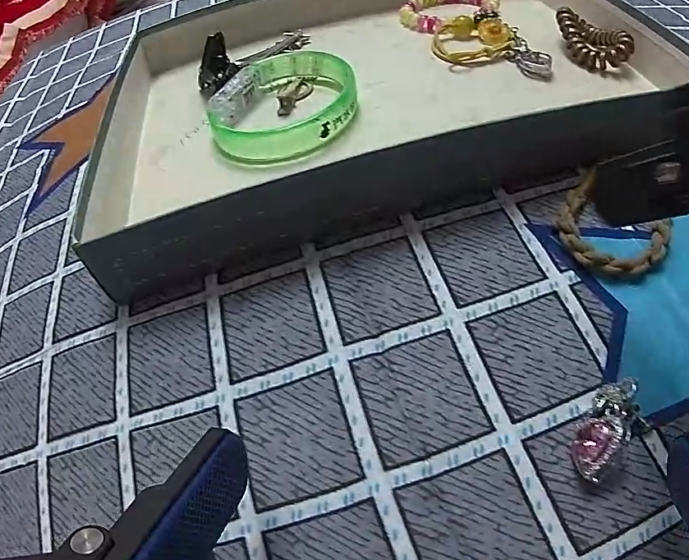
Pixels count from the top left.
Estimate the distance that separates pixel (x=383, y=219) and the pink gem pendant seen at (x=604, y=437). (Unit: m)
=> About 0.113 m apart.
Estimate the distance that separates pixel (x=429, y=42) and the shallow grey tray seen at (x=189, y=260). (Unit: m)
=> About 0.195 m apart.
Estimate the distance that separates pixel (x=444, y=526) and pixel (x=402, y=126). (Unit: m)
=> About 0.171 m apart.
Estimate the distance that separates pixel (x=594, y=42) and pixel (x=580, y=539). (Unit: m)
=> About 0.276 m apart.
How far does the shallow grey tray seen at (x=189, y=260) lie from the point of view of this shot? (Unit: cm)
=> 18.1 cm, roughly.
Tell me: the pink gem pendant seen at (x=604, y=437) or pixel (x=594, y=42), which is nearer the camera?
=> Closer: the pink gem pendant seen at (x=604, y=437)
